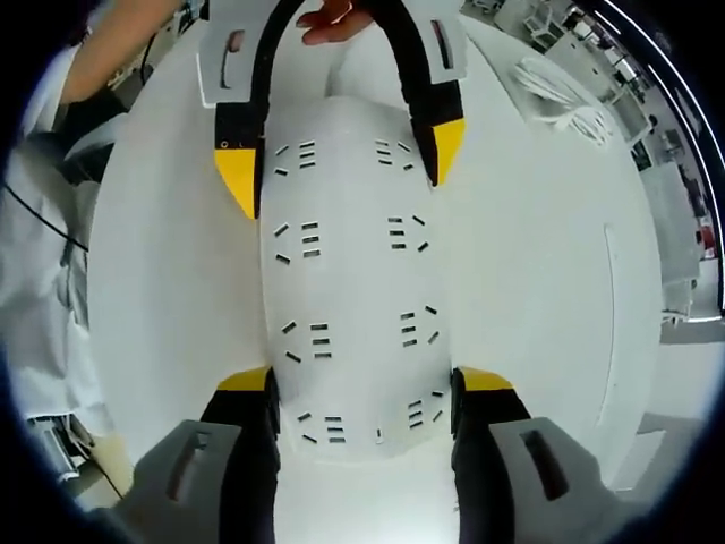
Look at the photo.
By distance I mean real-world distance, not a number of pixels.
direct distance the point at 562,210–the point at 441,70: 192 millimetres
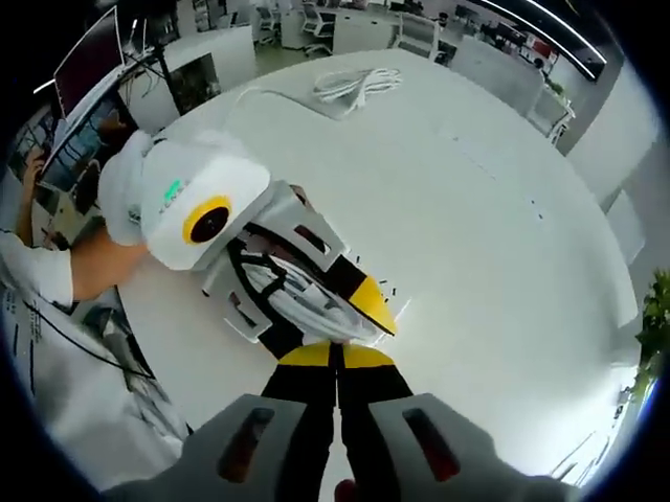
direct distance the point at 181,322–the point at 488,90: 848 millimetres
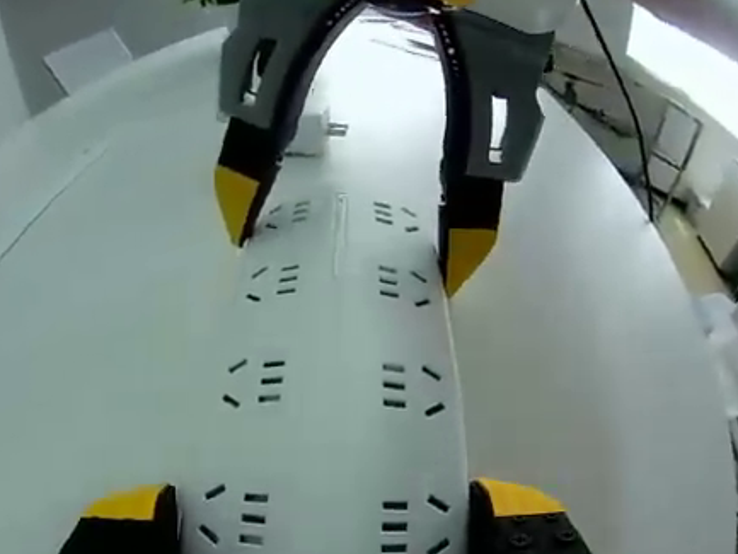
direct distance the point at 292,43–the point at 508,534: 160 millimetres
